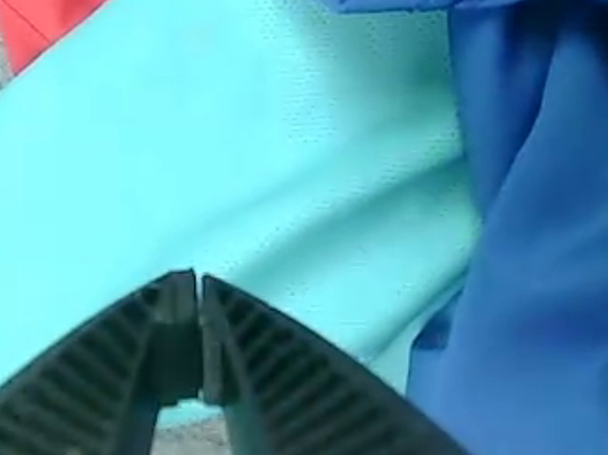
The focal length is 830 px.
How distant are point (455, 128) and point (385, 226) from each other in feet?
0.084

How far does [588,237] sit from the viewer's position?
0.151 metres

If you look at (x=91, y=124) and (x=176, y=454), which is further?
(x=176, y=454)

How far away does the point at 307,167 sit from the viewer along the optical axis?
0.178m

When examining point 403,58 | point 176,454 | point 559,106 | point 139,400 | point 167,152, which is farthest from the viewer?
point 176,454

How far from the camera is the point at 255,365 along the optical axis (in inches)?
4.34

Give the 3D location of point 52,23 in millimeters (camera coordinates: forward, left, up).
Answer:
(212, 66, 53)

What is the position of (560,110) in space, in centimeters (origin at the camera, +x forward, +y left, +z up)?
(15.1, -4.5, 2.1)

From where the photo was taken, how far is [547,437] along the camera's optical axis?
15.4cm

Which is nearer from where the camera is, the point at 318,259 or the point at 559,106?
the point at 559,106

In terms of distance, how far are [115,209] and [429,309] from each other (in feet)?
0.247

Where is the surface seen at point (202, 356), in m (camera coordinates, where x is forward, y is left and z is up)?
(0.122, 0.015, -0.019)

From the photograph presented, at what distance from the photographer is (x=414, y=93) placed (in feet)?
0.562

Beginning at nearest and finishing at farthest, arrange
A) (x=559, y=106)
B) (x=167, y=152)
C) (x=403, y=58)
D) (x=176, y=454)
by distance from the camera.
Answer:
(x=559, y=106) → (x=403, y=58) → (x=167, y=152) → (x=176, y=454)

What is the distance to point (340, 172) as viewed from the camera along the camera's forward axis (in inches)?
6.92

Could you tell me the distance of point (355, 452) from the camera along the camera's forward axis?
3.68 inches

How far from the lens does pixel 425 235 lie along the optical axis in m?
0.179

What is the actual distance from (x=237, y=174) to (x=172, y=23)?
0.039 m

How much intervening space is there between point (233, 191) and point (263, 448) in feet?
0.310

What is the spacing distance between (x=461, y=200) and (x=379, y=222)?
0.68 inches

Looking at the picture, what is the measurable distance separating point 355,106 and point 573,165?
4.6cm

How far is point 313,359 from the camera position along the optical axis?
0.362ft

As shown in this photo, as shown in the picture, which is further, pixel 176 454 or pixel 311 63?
pixel 176 454
